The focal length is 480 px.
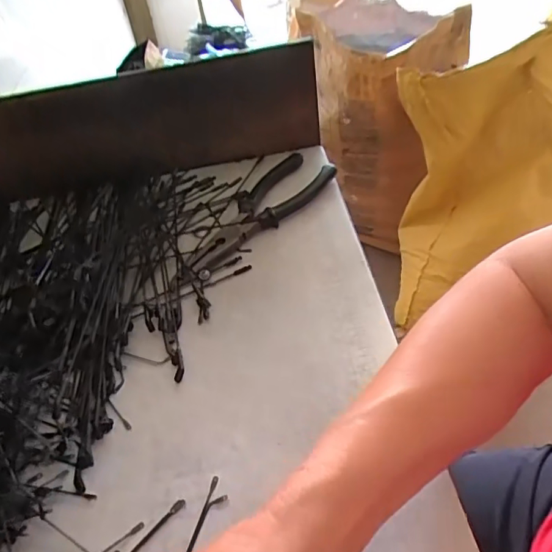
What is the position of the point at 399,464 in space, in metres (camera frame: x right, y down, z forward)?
(0.055, 0.084, 0.216)

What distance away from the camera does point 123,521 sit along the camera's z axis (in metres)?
0.294

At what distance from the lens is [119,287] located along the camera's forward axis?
1.344 ft

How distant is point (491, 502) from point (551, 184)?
0.742 metres

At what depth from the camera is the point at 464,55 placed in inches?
44.74

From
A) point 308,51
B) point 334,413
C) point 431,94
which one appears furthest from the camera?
point 431,94

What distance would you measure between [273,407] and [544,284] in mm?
186

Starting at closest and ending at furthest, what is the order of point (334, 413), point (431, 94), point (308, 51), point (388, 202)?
point (334, 413)
point (308, 51)
point (431, 94)
point (388, 202)

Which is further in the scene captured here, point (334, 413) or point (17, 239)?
point (17, 239)

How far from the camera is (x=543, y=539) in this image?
356mm

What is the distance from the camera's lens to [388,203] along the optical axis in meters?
1.204

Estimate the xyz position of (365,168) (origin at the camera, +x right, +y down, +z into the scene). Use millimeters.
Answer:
(216, -260, 1166)

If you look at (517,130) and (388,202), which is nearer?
(517,130)

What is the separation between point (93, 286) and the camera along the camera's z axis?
388 millimetres

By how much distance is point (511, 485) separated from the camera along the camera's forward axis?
1.424 feet

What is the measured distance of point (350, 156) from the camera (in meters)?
1.136

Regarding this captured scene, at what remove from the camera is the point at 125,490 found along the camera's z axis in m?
0.308

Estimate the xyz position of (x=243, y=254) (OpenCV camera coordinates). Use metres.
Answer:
(-0.029, -0.019, 0.434)

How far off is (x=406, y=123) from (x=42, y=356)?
3.116ft

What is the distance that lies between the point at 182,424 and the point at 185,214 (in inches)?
8.45

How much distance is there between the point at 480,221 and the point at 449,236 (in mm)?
70

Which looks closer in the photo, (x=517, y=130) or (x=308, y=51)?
(x=308, y=51)

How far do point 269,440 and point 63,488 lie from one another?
0.135 metres
